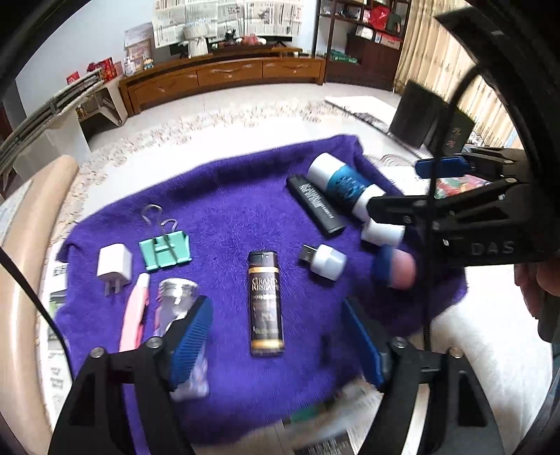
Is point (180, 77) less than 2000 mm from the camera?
Yes

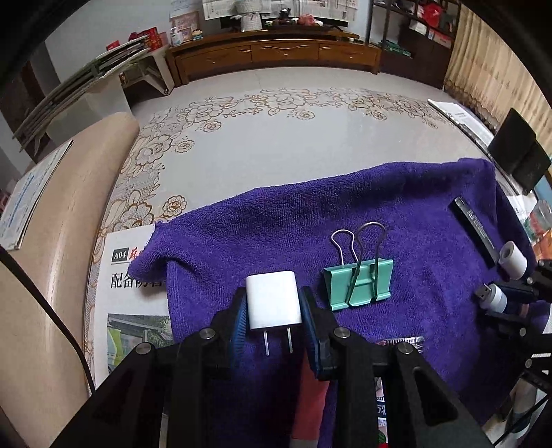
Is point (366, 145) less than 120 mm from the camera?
No

